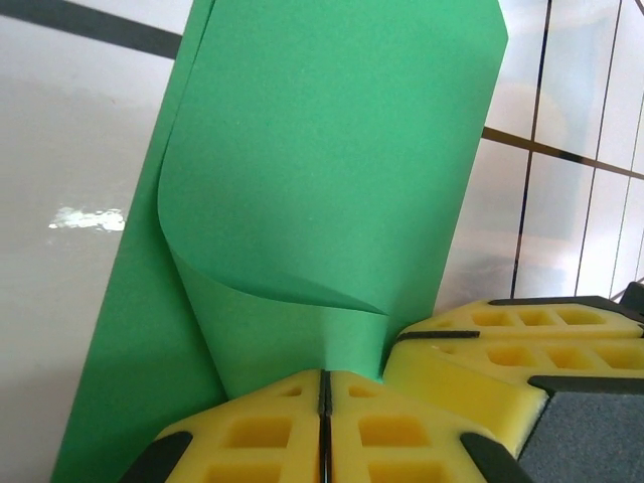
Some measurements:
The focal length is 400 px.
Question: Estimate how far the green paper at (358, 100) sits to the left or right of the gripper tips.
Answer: right by 0.007 metres

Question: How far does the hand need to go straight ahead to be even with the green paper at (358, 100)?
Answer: 0.029 metres

